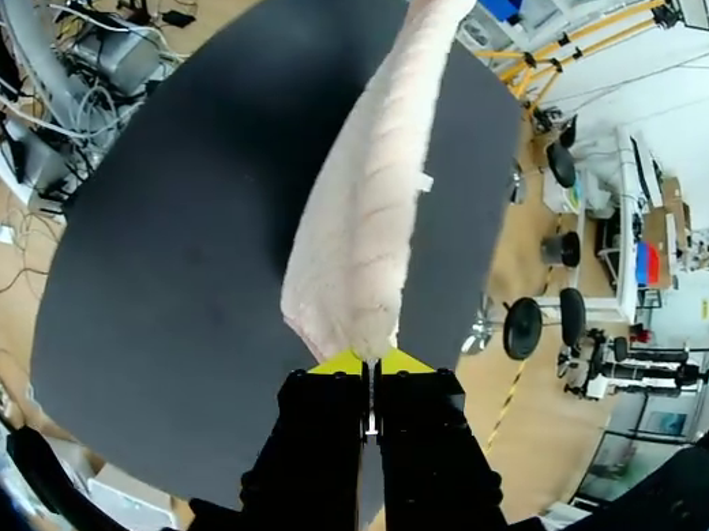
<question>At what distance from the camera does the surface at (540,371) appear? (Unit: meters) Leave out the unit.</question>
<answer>1.694</answer>
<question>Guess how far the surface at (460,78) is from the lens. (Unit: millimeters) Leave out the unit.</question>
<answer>541</answer>
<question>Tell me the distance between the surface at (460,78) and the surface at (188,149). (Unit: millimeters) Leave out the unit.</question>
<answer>597</answer>
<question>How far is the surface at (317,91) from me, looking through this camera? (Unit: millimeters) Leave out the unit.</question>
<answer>412</answer>
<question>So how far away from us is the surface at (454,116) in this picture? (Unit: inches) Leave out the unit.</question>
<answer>20.4</answer>
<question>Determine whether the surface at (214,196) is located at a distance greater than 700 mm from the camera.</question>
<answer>no</answer>
